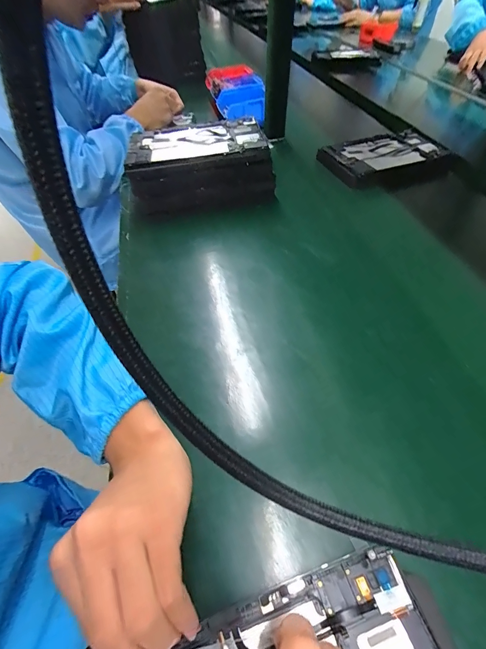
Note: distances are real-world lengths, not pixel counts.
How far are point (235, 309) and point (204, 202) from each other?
10.78 inches

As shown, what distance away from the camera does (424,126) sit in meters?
1.444

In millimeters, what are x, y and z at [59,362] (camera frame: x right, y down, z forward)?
(-172, 36, 294)

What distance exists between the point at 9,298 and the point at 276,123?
2.246 ft

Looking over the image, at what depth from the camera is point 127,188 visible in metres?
0.708

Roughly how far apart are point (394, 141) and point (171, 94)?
0.589 metres

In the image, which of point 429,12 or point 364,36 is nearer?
point 364,36

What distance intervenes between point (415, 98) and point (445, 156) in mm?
1050

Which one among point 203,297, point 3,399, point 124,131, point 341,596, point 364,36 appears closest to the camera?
point 341,596

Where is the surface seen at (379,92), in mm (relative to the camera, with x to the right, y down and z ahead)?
(638, -1082, 1464)

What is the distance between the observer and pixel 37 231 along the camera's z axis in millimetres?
788

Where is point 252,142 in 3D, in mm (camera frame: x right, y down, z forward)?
(17, -320, 552)

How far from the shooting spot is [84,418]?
0.260 meters

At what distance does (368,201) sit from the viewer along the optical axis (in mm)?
673

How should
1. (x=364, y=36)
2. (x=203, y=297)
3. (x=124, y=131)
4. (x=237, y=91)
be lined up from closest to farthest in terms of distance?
(x=203, y=297)
(x=124, y=131)
(x=237, y=91)
(x=364, y=36)

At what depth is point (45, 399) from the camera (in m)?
0.288

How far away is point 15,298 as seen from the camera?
11.56 inches

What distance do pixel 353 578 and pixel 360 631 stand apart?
27 mm

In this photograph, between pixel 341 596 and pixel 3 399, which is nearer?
pixel 341 596

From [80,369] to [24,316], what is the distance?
7.2cm

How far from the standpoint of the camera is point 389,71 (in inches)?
51.19

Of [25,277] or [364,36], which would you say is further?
[364,36]

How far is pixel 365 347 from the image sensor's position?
48.2 cm
